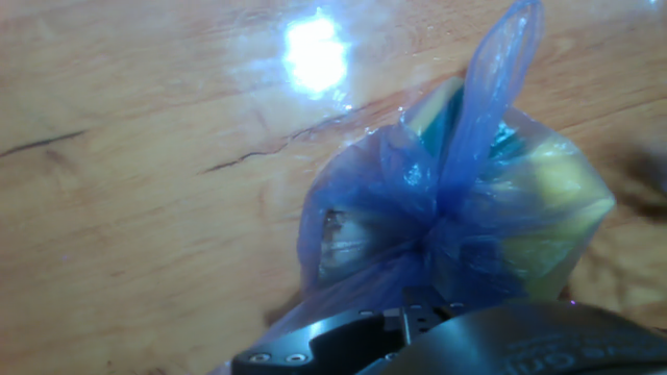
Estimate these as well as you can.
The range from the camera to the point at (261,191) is 42.1 cm.
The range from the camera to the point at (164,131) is 41.1 cm.
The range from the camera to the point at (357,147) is 39.6 cm.
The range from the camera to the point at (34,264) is 42.5 cm.
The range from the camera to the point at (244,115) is 41.1 cm.
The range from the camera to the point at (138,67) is 40.3 cm.
